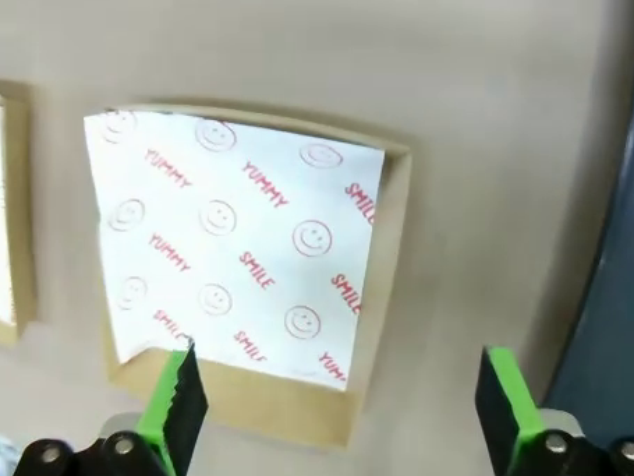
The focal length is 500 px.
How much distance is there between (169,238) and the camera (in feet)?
0.77

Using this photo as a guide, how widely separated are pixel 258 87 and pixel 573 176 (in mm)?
143

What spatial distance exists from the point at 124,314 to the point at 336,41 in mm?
164

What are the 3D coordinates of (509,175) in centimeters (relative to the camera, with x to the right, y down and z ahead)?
(8.2, -2.6, 20.4)

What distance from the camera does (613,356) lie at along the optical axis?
21.2 centimetres

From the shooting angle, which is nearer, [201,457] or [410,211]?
[410,211]

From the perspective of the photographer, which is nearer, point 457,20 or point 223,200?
point 457,20

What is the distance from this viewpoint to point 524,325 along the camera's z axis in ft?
0.73

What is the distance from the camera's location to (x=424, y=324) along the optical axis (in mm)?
232

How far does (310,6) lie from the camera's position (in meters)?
0.20

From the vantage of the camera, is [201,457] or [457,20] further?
[201,457]

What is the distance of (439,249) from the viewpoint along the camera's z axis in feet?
0.72

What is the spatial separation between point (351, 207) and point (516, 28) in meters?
0.10

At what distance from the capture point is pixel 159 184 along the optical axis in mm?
216

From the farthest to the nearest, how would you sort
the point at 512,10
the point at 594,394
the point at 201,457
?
the point at 201,457 → the point at 594,394 → the point at 512,10

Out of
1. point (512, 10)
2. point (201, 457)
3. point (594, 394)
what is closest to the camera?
point (512, 10)

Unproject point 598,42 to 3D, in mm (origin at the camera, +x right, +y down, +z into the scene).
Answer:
(119, -82, 180)

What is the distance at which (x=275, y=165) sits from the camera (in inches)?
8.42

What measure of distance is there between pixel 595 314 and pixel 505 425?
0.443 ft

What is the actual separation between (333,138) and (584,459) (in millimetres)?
152

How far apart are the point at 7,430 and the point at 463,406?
33.1 cm

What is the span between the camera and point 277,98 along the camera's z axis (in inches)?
8.42

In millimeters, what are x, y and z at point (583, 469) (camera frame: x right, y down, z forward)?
(52, 46, 83)
